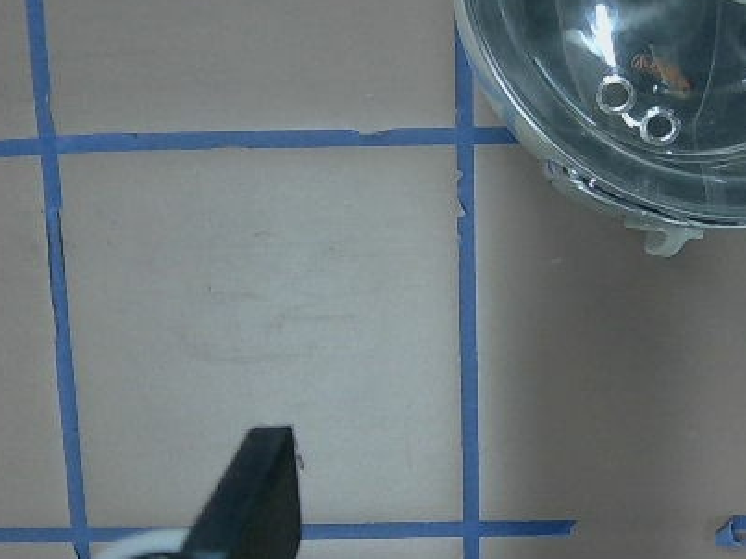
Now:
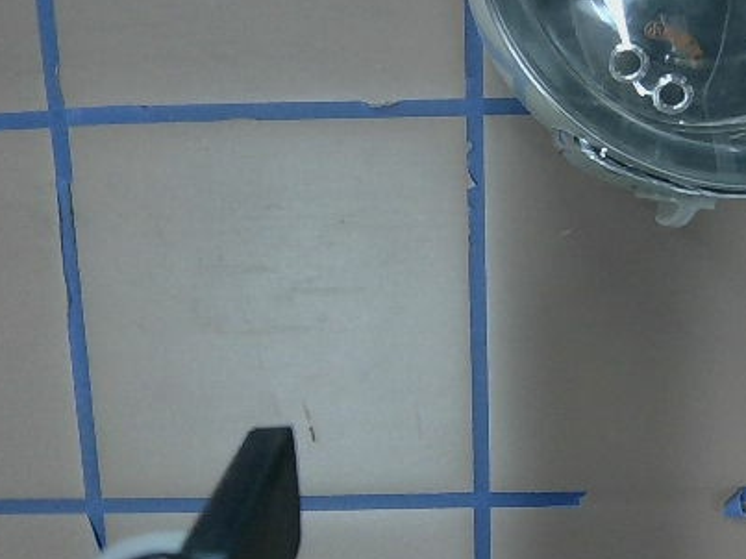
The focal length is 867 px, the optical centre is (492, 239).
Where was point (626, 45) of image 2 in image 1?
[614, 77]
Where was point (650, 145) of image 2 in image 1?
[638, 175]
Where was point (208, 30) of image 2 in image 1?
[199, 58]
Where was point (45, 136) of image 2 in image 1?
[34, 163]
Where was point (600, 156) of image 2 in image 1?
[589, 186]
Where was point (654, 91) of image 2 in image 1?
[642, 122]
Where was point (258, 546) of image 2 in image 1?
on the gripper
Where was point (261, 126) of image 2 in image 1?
[252, 154]
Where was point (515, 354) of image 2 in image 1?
[505, 382]
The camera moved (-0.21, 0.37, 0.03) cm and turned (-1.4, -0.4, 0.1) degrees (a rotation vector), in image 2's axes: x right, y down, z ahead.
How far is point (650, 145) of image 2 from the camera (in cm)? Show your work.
Same point in image 1: (638, 175)
Lens distortion: small
Corrected for the turn = (638, 175) rotated by (1.4, 0.4, -0.1) degrees = (644, 153)
Parallax in y = 153 − 145 = 8 px, too small to triangulate
Depth ≈ 35.9 cm
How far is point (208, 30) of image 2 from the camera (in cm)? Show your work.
Same point in image 1: (199, 58)
Lens distortion: small
Corrected for the turn = (199, 58) rotated by (1.4, 0.4, -0.1) degrees = (204, 37)
Parallax in y = 37 − 30 = 7 px, too small to triangulate
Depth ≈ 48.5 cm
